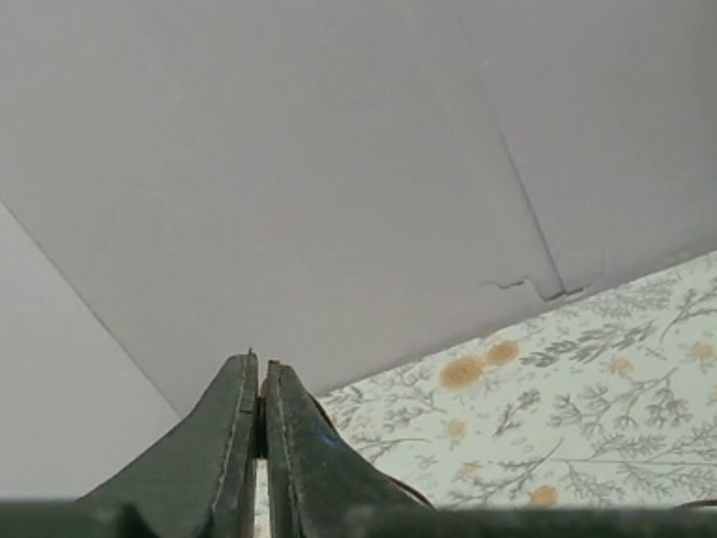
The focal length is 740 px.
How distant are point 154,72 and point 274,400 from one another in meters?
0.519

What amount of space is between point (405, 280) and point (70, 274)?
1.032 ft

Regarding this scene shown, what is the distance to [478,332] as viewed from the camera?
28.10 inches

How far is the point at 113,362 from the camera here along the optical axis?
68.8cm

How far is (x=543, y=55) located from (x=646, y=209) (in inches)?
6.58

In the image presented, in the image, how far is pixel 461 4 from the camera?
0.568 meters

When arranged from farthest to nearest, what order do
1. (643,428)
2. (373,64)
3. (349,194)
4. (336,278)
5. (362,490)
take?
(336,278) > (349,194) > (373,64) > (643,428) > (362,490)

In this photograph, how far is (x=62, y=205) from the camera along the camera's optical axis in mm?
632

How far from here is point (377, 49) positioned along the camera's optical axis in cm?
58.2

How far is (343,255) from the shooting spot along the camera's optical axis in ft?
2.207

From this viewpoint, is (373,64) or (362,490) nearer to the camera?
(362,490)

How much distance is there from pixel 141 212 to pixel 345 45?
229mm

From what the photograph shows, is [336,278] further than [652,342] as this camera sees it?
Yes

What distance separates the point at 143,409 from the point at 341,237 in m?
0.260

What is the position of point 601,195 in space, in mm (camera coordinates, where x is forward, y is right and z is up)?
(651, 204, 61)

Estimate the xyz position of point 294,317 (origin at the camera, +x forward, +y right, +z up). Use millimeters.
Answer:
(704, -62, -47)

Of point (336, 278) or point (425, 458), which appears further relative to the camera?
point (336, 278)

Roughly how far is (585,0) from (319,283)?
0.317m

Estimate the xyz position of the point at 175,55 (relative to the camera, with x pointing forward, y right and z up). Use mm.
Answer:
(575, -146, 170)

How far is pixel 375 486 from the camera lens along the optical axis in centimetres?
8.4

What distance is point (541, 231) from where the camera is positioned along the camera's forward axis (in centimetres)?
66.7

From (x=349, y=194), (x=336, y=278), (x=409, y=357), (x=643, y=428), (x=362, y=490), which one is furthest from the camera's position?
(x=409, y=357)

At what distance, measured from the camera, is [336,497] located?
0.260 feet
